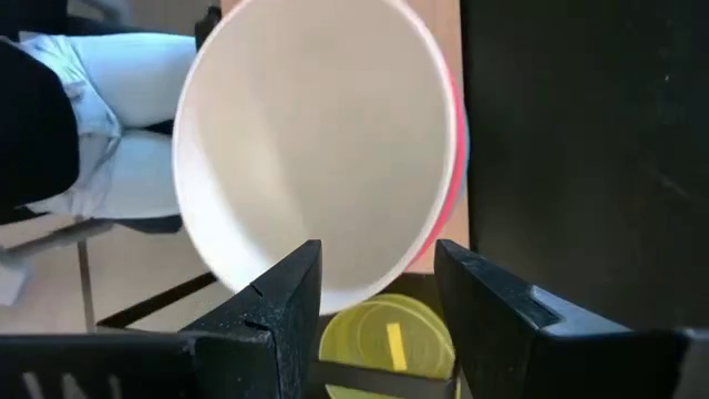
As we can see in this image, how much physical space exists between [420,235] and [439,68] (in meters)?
0.06

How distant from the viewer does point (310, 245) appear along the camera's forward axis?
100 millimetres

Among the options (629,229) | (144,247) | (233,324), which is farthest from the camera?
(144,247)

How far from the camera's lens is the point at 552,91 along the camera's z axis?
26.2 centimetres

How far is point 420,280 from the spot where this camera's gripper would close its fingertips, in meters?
0.21

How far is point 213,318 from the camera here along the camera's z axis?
0.206ft

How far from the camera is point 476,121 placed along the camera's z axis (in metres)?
0.28

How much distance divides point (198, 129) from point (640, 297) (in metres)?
0.31

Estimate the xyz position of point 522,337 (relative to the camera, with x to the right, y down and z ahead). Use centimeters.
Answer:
(2.9, 2.4, 6.2)

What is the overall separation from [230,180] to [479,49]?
0.21m

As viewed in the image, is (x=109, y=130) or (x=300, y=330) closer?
(x=300, y=330)

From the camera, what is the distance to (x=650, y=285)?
0.823ft

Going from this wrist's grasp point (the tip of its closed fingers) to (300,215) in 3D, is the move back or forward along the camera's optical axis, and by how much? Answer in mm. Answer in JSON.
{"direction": "forward", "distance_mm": 107}

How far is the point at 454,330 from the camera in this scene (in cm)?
9.1

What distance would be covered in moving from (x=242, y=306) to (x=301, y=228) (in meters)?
0.15

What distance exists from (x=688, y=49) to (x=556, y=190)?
0.385 feet

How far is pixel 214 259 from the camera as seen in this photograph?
18.6cm

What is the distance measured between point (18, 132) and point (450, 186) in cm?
69.0

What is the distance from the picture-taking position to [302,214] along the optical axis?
216 mm

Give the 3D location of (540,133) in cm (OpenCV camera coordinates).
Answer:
(13.8, -4.9, 26.8)

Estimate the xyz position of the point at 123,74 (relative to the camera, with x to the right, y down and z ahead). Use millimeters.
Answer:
(-444, -238, 686)

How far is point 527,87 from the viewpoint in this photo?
26.8 cm

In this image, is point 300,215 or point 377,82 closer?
point 377,82

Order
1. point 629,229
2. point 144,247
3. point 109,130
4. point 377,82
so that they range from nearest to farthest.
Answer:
point 377,82 → point 629,229 → point 109,130 → point 144,247

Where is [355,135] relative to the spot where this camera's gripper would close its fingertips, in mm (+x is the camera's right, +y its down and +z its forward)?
(-10, -53, 91)

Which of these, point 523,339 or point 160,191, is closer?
point 523,339

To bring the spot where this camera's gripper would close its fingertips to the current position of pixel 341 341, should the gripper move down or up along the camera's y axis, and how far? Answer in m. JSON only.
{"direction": "down", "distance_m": 0.112}
